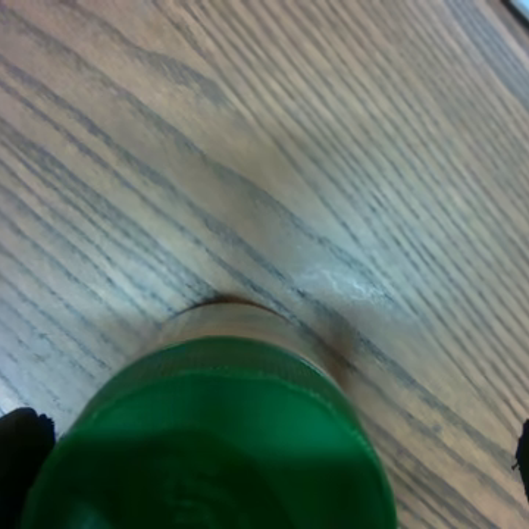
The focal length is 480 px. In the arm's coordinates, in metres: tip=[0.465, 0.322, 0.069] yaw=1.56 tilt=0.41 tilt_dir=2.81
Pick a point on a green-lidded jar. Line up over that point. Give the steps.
Green-lidded jar: pixel (215, 440)
Going straight down, the gripper lands at: (294, 437)
Offset right in the picture ≈ -0.014 m
Offset up in the picture ≈ 0.009 m
Picture right, in the arm's axes = (cos(yaw), sin(yaw)) = (cos(1.56), sin(1.56)) = (0.011, 1.000)
Picture up, in the arm's axes = (-sin(yaw), cos(yaw)) = (-1.000, 0.011)
Move = offset right * picture right + offset up * picture up = -0.014 * (0.011, 1.000) + 0.009 * (-1.000, 0.011) = (-0.009, -0.014) m
New position = tip + move = (0.465, 0.322) + (-0.009, -0.014) = (0.456, 0.308) m
Distance to move = sqrt((-0.009)^2 + (-0.014)^2) = 0.017 m
Lined up to begin with (within 0.02 m)? 0.017 < 0.02, so yes
